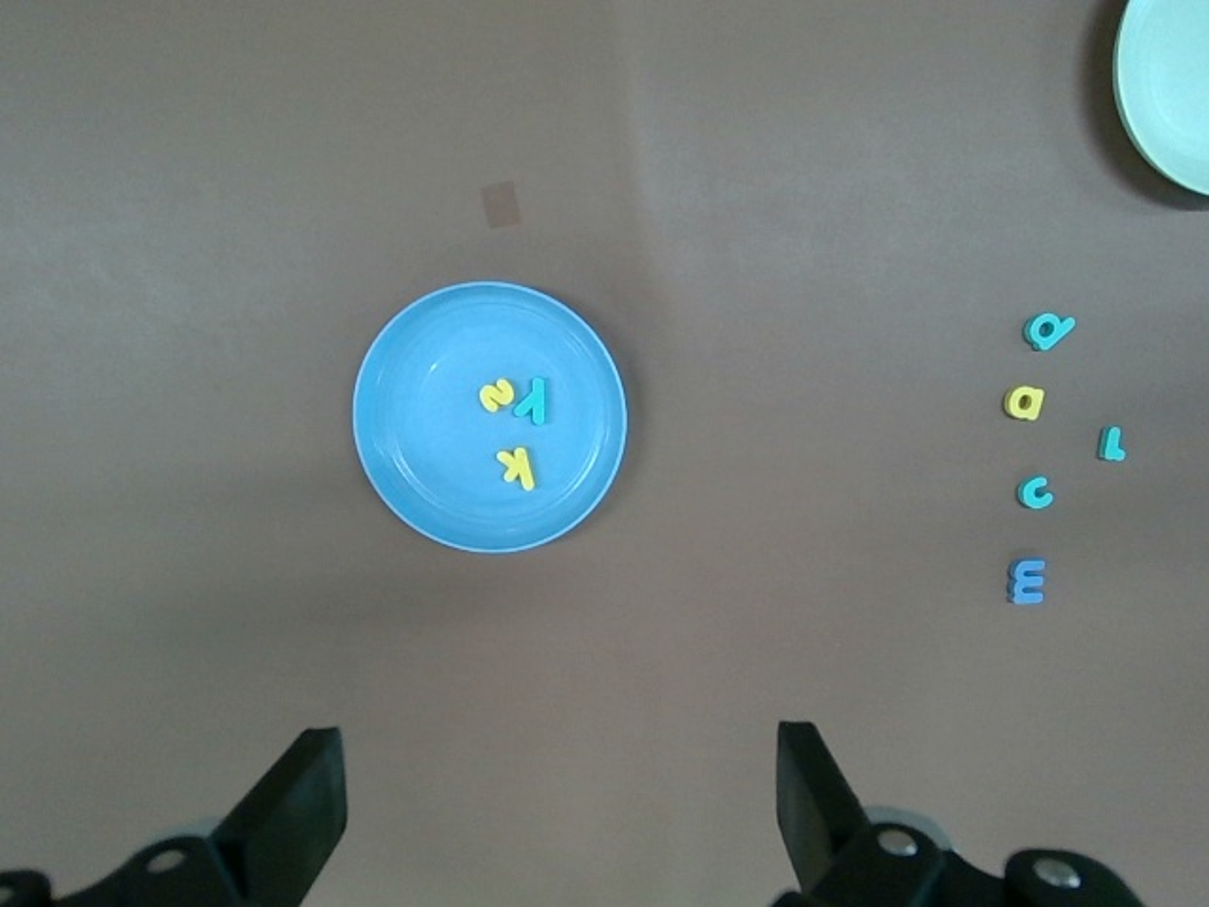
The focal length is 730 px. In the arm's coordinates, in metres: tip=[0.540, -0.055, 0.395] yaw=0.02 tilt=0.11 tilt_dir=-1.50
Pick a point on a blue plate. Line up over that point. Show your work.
Blue plate: pixel (425, 429)
Spot straight below the gripper: (593, 443)
Gap right in the image ≈ -0.126 m
Gap up in the image ≈ 0.014 m
Image right, in the arm's axes = (cos(yaw), sin(yaw)) = (cos(0.02), sin(0.02)) = (1.000, 0.020)
Image up, in the arm's axes = (-sin(yaw), cos(yaw)) = (-0.020, 1.000)
Move = gap right * image right + gap up * image up = -0.126 * (1.000, 0.020) + 0.014 * (-0.020, 1.000) = (-0.126, 0.011) m
Goal = tip + move = (0.540, -0.055) + (-0.126, 0.011) = (0.414, -0.044) m
Length of the move = sqrt((-0.126)^2 + 0.011^2) = 0.126 m
Lined up before the move (within 0.02 m)? 0.126 >= 0.02, so no
